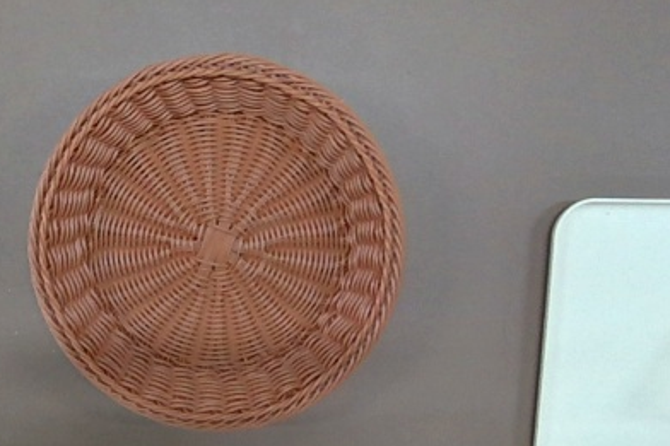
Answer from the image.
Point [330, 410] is zero centimetres above the table.
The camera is fifty-seven centimetres above the table.
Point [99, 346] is four centimetres above the table.
